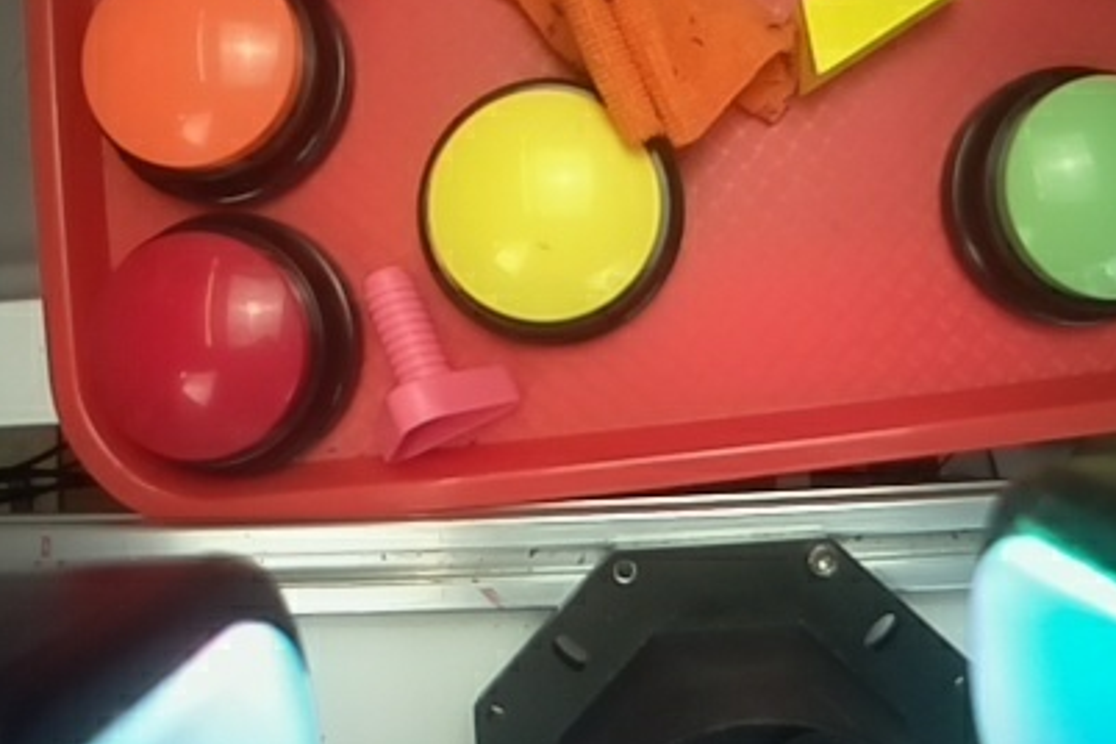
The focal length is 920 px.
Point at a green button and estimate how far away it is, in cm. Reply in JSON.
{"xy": [1106, 187], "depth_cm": 27.7}
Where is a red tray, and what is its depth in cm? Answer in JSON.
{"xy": [817, 334], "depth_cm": 31.0}
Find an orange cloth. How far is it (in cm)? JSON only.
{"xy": [626, 1], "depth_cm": 26.4}
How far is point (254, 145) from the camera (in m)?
0.29
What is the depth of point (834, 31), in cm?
28.2
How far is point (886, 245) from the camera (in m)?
0.31
